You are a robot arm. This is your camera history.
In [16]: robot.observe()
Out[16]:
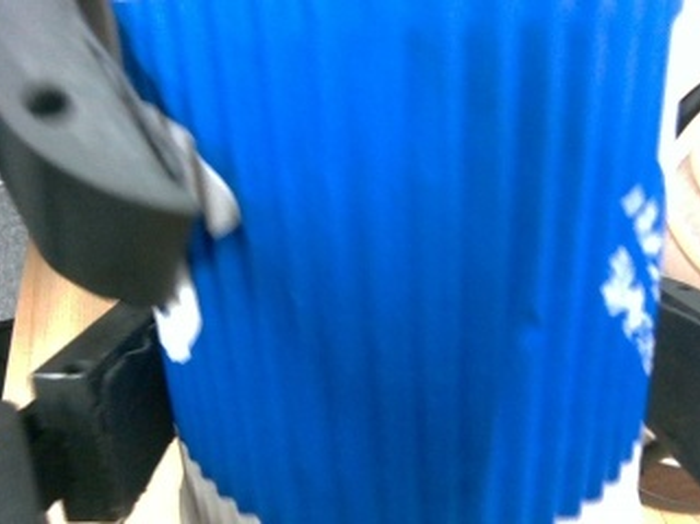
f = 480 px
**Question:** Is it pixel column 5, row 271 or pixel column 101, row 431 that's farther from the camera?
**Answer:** pixel column 5, row 271

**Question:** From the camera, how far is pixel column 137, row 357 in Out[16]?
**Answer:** approx. 0.067 m

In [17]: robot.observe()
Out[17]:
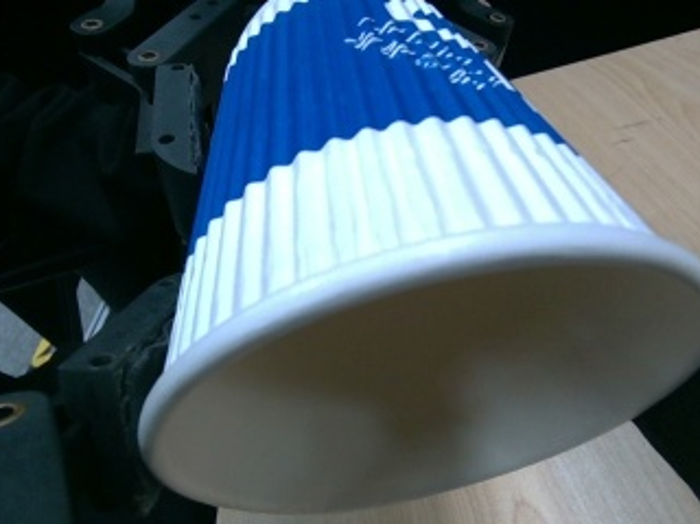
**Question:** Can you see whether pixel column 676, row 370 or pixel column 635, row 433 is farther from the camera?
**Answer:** pixel column 635, row 433

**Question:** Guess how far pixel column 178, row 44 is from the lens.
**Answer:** approx. 0.115 m

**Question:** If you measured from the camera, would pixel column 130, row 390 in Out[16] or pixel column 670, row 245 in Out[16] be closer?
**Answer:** pixel column 130, row 390 in Out[16]

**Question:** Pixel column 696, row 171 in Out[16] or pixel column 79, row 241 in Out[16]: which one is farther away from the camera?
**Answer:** pixel column 696, row 171 in Out[16]

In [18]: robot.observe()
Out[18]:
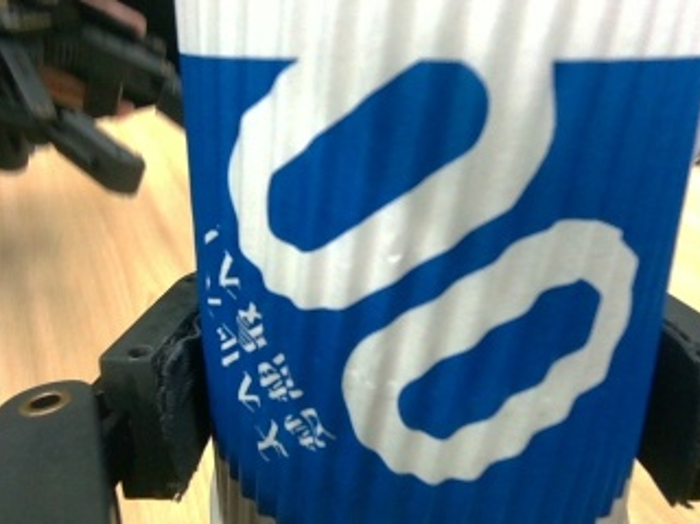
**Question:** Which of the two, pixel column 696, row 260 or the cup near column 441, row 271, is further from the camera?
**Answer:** pixel column 696, row 260

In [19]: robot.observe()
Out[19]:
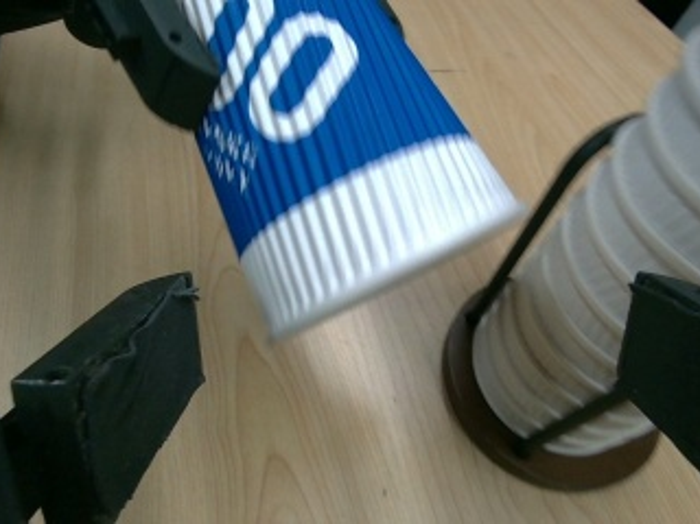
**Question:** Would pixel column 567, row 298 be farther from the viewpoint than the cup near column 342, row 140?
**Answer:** yes

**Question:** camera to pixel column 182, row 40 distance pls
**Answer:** approx. 0.105 m

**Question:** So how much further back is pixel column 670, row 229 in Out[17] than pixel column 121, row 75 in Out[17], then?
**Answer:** approx. 0.158 m

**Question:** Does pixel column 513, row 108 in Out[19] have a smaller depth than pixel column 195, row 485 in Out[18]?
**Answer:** no

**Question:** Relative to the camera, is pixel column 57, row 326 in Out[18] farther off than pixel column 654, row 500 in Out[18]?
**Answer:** yes

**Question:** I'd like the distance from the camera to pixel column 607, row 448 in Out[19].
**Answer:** approx. 0.201 m

